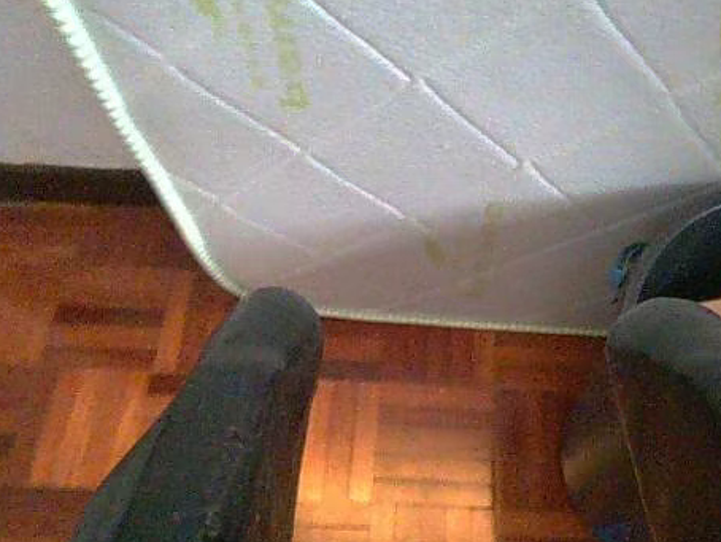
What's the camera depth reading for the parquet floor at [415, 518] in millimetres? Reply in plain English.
680 mm or so.
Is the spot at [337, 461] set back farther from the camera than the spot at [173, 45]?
yes
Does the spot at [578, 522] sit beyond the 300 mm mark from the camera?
yes
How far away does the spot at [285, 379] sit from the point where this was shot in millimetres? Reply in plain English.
Roughly 77 mm.
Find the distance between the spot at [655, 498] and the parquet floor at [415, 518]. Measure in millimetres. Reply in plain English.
roughly 637 mm
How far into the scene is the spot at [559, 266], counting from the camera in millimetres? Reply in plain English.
It's roughly 618 mm from the lens.
